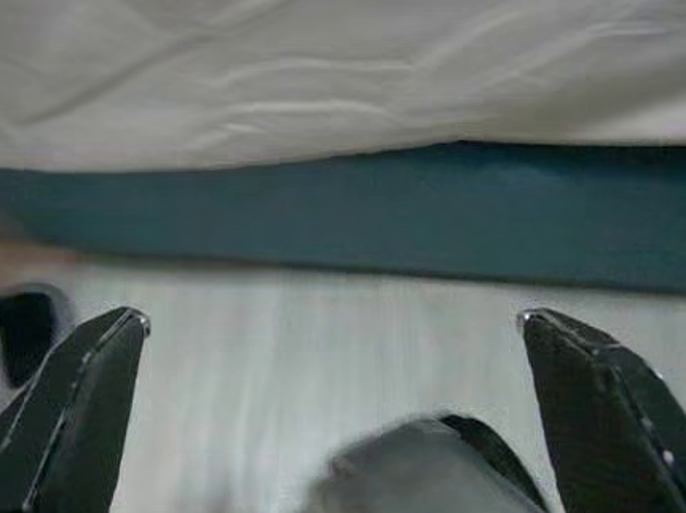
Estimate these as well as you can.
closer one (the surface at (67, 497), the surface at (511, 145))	The surface at (67, 497)
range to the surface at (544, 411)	11.0 cm
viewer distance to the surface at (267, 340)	58.0 cm
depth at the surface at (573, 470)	9.8 cm
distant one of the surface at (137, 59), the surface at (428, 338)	The surface at (428, 338)
